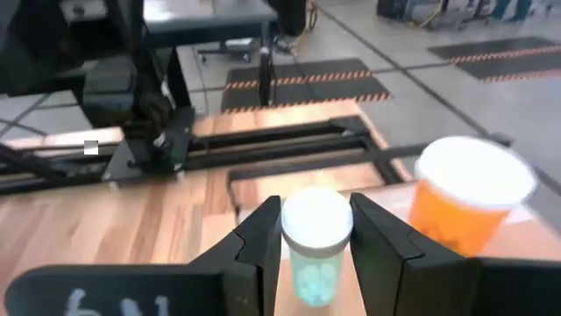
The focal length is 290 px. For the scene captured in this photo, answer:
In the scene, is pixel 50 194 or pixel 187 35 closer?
pixel 50 194

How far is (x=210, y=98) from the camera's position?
254.4cm

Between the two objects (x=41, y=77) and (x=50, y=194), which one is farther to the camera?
(x=50, y=194)

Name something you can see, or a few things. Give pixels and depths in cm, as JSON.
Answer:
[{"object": "orange bottle", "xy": [466, 201], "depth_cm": 12.1}, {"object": "teal medicine bottle", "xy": [315, 248], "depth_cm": 9.8}, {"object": "white cap", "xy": [316, 222], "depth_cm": 10.3}]

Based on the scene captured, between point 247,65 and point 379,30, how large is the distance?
7.199 ft

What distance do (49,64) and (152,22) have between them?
637 millimetres

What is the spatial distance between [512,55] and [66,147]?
13.191 ft

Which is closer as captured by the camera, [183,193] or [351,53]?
[183,193]

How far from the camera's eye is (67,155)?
1.603 feet

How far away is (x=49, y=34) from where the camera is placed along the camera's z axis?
6.15 inches

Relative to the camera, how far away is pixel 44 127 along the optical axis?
2389 millimetres

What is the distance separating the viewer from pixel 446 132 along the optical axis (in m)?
2.016

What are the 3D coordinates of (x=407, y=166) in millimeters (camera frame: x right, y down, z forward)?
(199, 10, 452)

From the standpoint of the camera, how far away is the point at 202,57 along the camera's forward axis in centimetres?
344.9

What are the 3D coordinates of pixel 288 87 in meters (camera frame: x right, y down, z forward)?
(0.061, -0.701, 2.736)

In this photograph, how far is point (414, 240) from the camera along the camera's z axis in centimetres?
6.9

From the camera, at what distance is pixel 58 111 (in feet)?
8.607

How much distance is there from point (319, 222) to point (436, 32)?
4672 millimetres
